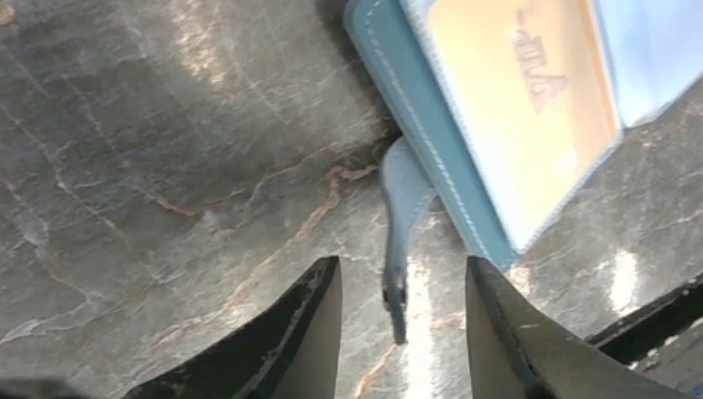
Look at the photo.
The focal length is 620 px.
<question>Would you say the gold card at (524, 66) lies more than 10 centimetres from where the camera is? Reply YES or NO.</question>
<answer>YES</answer>
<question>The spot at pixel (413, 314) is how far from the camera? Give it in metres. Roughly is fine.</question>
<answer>0.20 metres.</answer>
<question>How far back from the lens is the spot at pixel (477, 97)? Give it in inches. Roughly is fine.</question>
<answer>Looks like 6 inches.</answer>
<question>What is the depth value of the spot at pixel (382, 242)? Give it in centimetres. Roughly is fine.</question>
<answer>It's about 18 centimetres away.</answer>
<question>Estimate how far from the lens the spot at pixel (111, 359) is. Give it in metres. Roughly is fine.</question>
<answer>The camera is 0.15 metres from the spot at pixel (111, 359).</answer>
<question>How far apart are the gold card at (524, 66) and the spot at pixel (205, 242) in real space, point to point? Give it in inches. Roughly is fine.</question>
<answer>Around 4 inches, point to point.</answer>
